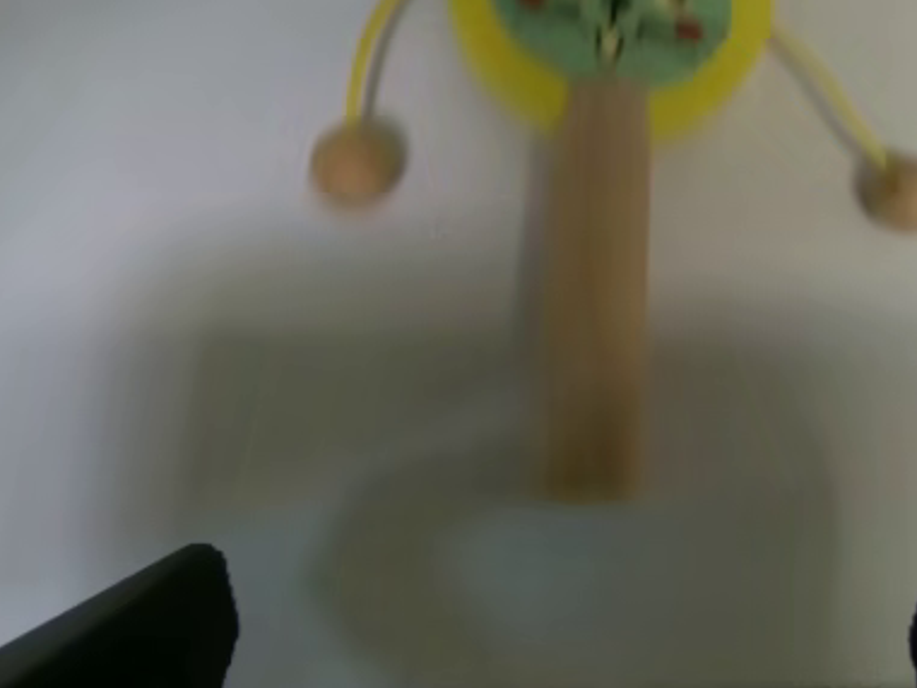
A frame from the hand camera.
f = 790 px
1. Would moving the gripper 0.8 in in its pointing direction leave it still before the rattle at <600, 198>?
yes
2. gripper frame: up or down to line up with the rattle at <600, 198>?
up
